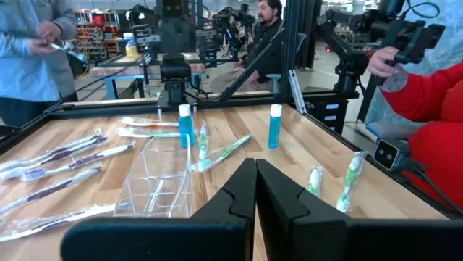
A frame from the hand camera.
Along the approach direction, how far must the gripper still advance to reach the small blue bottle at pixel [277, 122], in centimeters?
Approx. 40.8 centimeters.
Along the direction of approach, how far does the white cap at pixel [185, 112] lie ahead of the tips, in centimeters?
Approx. 40.8 centimeters.
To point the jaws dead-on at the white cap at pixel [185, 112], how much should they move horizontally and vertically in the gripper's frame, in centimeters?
Left by 11.7 centimeters; down by 8.1 centimeters.
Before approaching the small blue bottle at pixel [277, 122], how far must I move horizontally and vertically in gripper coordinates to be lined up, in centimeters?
Right by 8.8 centimeters; down by 10.4 centimeters.
